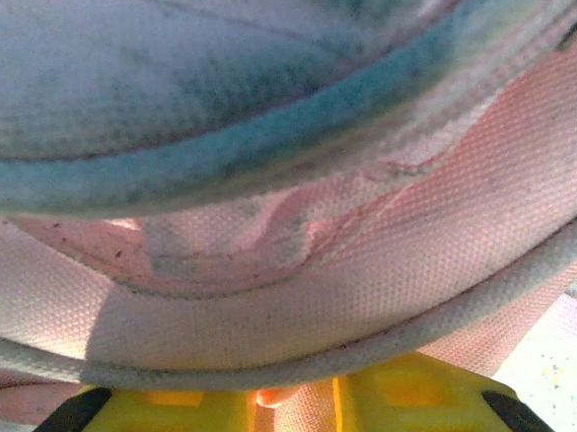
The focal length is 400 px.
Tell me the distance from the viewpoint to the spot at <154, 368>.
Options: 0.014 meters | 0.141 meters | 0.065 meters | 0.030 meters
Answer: 0.065 meters
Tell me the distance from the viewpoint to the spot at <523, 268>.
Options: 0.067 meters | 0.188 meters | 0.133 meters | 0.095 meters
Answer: 0.067 meters
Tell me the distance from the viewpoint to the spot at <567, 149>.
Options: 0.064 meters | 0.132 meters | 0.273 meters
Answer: 0.064 meters
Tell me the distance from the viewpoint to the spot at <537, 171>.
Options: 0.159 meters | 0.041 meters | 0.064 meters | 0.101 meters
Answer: 0.064 meters
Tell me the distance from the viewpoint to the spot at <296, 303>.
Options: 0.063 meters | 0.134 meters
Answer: 0.063 meters
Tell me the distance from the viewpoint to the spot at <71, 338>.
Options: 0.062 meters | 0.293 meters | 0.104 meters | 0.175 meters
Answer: 0.062 meters
